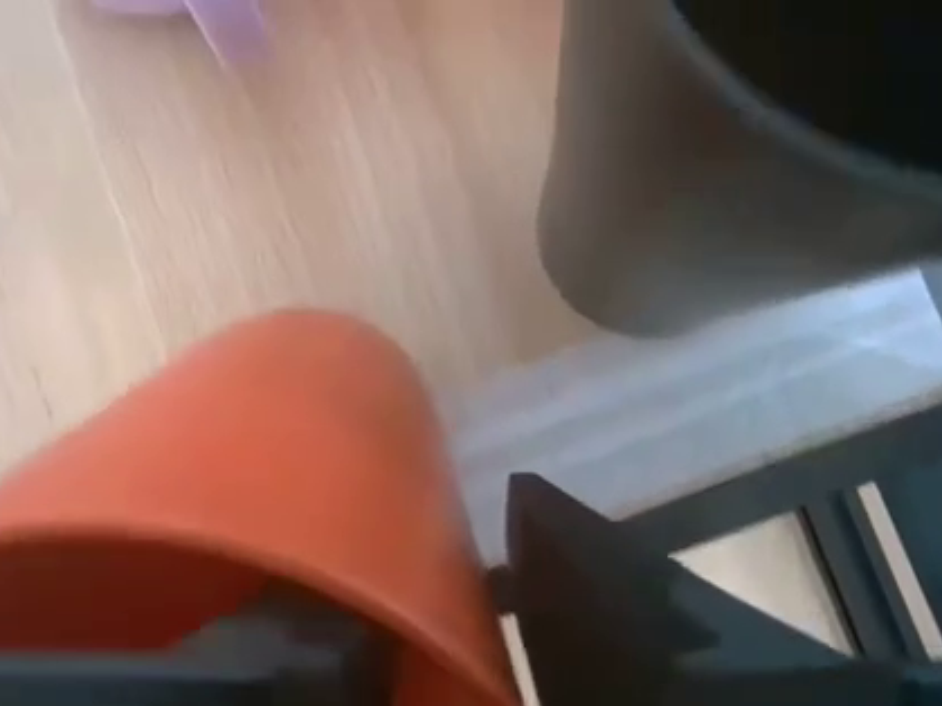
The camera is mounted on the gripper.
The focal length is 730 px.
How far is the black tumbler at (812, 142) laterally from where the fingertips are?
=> right 29 millimeters
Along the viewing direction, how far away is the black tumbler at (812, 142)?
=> 67 millimeters
